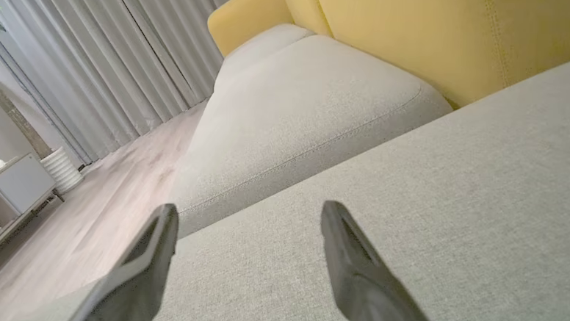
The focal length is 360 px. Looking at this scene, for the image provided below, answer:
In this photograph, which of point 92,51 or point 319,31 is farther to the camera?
point 92,51

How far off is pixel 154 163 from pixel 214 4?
5.710ft

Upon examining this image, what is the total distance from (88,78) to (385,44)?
3.424m

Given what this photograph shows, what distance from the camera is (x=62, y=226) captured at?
219.0 cm

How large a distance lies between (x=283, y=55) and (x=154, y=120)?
2681mm

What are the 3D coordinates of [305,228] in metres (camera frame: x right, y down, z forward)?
(0.019, 0.065, 0.349)

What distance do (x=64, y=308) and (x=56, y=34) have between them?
372.3 centimetres

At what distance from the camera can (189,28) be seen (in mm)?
3430

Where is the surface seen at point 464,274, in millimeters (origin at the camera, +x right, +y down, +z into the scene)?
(111, 71, 233)

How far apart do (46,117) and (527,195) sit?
4.250 m

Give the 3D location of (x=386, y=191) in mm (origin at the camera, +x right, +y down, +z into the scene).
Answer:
(92, 29, 344)

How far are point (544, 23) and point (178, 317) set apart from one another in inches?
22.72

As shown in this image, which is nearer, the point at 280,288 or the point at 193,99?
the point at 280,288

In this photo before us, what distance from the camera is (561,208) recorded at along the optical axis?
0.248m

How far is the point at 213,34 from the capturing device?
114.96 inches

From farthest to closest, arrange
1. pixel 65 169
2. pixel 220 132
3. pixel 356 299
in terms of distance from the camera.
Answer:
pixel 65 169
pixel 220 132
pixel 356 299

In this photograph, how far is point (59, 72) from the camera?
3.432 meters

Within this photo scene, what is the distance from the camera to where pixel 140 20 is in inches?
132.27

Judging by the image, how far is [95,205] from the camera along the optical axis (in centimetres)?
224.4

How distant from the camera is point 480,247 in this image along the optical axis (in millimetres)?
245

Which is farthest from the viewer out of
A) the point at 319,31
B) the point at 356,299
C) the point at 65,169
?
the point at 65,169

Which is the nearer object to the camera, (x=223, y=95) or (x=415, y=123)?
(x=415, y=123)

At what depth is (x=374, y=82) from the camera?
0.710 metres
